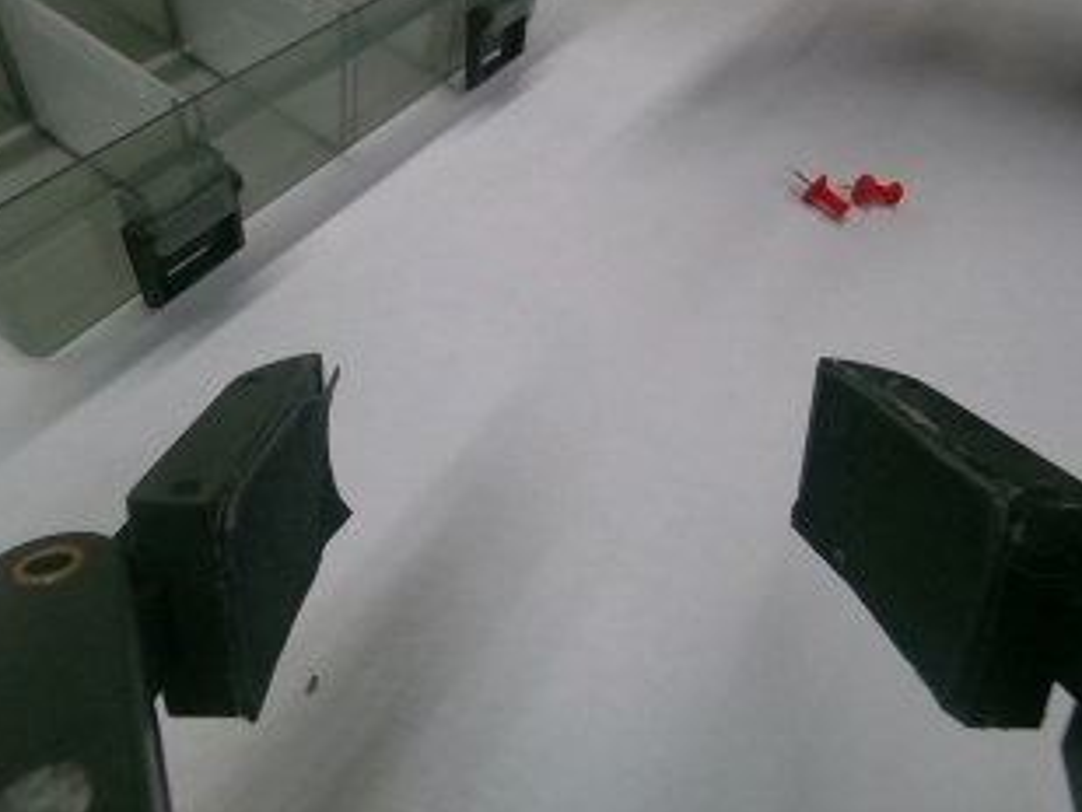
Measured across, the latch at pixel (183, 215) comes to 0.026 m.
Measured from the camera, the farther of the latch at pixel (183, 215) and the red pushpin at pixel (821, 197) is the red pushpin.
